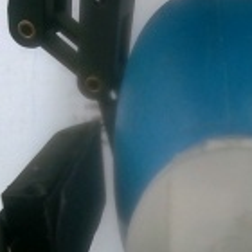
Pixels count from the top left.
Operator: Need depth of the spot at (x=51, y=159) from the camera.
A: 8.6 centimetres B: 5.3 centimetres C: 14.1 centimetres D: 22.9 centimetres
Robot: A
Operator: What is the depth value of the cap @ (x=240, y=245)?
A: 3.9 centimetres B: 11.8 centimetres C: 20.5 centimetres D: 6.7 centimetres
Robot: D
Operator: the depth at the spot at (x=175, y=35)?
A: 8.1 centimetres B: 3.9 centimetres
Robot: A
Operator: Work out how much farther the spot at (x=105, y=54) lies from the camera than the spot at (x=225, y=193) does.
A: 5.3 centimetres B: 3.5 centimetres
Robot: A
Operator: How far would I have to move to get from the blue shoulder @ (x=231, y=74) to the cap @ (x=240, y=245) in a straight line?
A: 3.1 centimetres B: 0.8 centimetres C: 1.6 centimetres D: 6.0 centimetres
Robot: A
